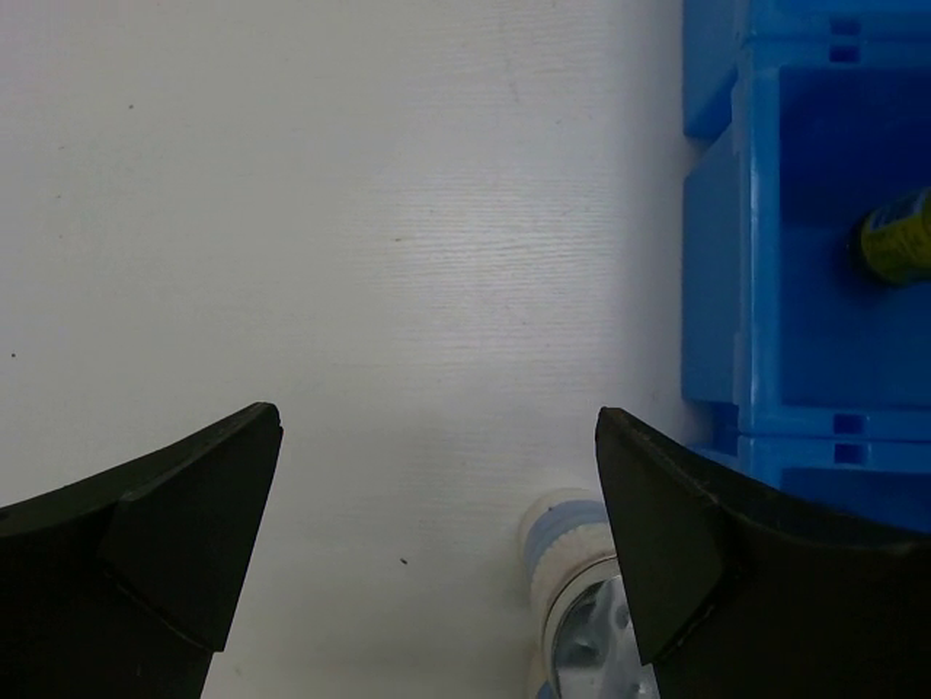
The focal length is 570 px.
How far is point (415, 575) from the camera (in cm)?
31.8
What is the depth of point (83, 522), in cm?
7.5
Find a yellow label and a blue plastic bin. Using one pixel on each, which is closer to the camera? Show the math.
Yellow label: pixel (896, 229), depth ≈ 27.3 cm
Blue plastic bin: pixel (800, 348), depth ≈ 31.3 cm
Depths: 27.3 < 31.3
Closer: yellow label
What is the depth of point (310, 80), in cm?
34.2
